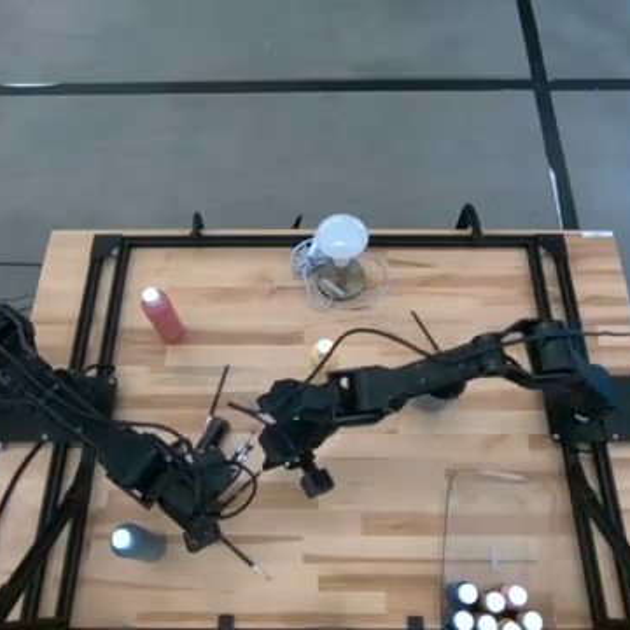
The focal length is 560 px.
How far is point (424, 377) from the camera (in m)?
0.74
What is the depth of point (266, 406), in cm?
89.4
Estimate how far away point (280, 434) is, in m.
0.83
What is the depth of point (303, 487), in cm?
84.4
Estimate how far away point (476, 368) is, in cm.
70.1
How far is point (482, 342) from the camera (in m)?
0.70
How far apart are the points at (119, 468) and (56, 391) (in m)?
0.13
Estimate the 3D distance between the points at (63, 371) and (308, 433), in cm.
41.0
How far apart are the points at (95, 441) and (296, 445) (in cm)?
28.1
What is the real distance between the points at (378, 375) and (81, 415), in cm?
39.1
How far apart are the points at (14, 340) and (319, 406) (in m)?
0.41
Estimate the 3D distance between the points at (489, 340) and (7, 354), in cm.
61.5
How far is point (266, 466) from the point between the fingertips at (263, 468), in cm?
1.7
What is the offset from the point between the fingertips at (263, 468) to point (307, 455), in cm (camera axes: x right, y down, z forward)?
7.4, -3.5, -5.7
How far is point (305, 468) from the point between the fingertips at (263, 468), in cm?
10.1
